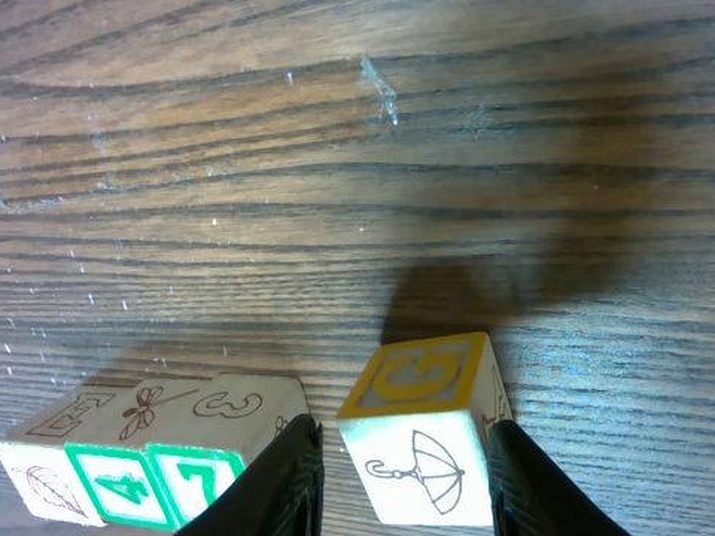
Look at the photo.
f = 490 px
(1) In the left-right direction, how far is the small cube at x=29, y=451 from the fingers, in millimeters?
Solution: left by 113 millimeters
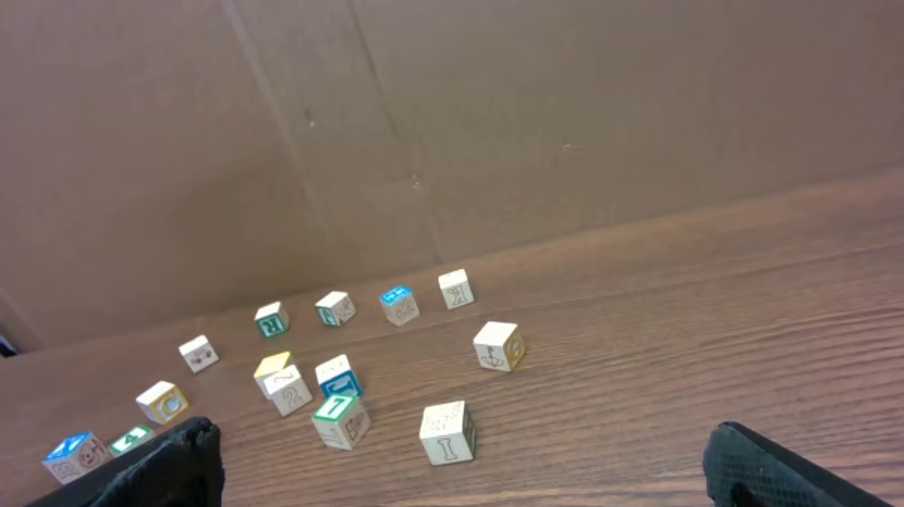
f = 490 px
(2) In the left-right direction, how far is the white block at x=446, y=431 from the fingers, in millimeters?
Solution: left by 20 millimeters
